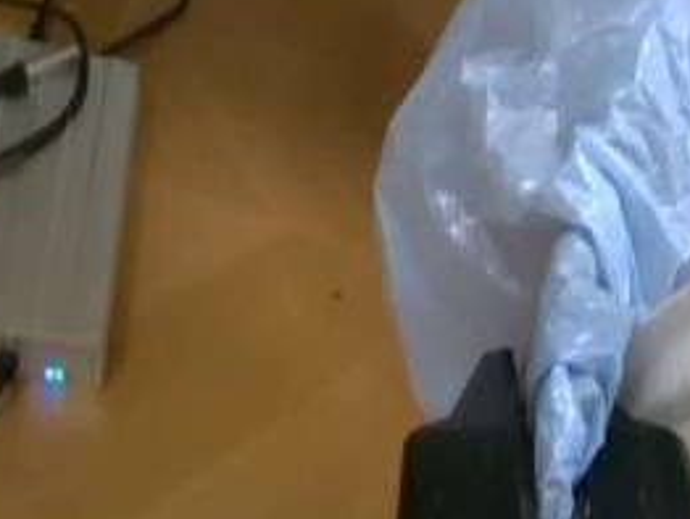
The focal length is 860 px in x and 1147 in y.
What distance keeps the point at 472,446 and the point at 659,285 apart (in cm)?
2.7

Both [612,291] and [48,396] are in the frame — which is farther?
[48,396]

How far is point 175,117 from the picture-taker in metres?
0.93

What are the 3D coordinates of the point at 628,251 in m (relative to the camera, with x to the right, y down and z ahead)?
(0.033, -0.001, 0.096)

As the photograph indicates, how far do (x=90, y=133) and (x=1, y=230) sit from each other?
0.11 metres

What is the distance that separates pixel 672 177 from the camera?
0.10 meters

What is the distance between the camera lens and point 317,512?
0.75 m

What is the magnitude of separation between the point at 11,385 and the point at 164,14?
38.1 cm

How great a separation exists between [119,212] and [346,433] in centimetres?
25.2

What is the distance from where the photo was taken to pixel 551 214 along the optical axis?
0.309ft

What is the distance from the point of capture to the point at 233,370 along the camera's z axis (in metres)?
0.80

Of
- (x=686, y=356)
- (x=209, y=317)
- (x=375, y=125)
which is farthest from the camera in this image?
(x=375, y=125)

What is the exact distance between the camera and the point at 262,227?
886mm

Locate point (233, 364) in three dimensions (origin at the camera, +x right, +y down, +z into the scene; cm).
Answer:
(-9.9, 7.4, 80.4)

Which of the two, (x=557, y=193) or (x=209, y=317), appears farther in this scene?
(x=209, y=317)

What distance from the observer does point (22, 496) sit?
709 millimetres

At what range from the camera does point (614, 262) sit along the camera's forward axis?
9.4 cm
